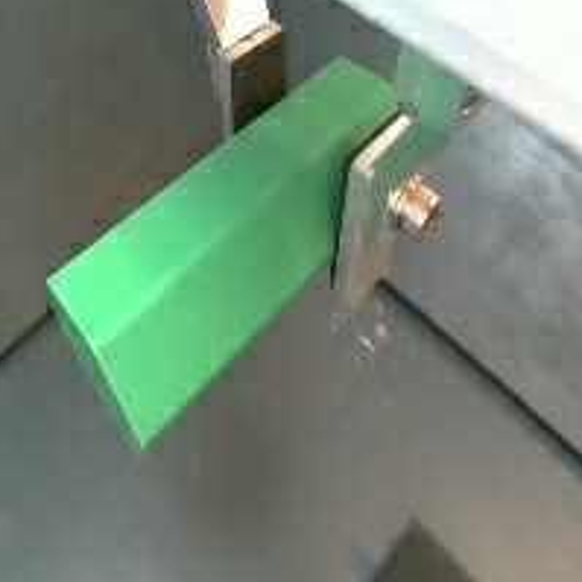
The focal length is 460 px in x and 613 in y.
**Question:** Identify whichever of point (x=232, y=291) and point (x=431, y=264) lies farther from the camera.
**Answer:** Point (x=431, y=264).

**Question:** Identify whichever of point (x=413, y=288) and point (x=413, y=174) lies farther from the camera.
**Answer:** Point (x=413, y=288).

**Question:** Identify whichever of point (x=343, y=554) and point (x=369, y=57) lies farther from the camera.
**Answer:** Point (x=369, y=57).

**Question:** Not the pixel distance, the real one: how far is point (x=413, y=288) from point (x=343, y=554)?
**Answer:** 15.6 cm.

